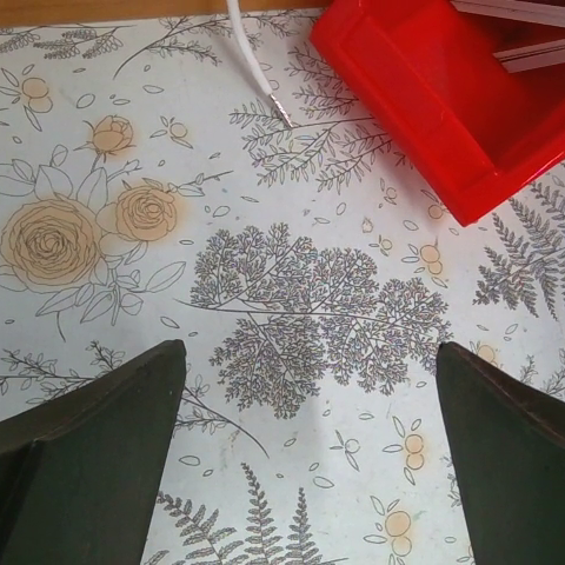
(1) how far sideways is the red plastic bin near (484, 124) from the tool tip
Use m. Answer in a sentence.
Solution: To be in line with the red plastic bin near (484, 124), the fingertips should slide 0.097 metres to the right.
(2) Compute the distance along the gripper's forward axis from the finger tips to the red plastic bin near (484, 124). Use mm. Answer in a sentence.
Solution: The axial distance from the jaws to the red plastic bin near (484, 124) is 176 millimetres.
